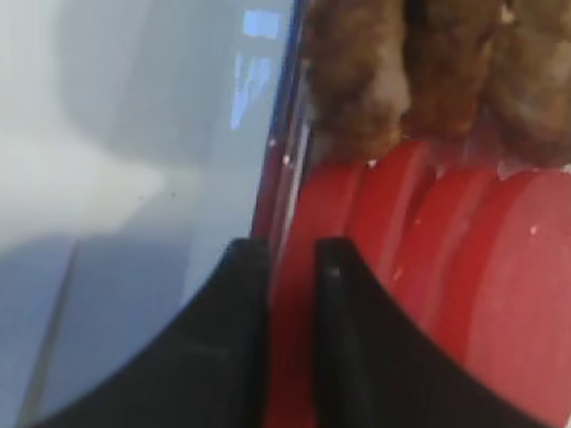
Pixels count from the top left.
Operator: Camera distance of the tomato slice at (287, 411)? Use a full sentence.
Robot: The tomato slice at (287, 411) appears at a camera distance of 119 millimetres.
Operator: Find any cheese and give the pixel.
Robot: I don't see the cheese anywhere in the frame.
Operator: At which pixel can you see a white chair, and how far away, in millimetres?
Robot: I can't see the white chair here.
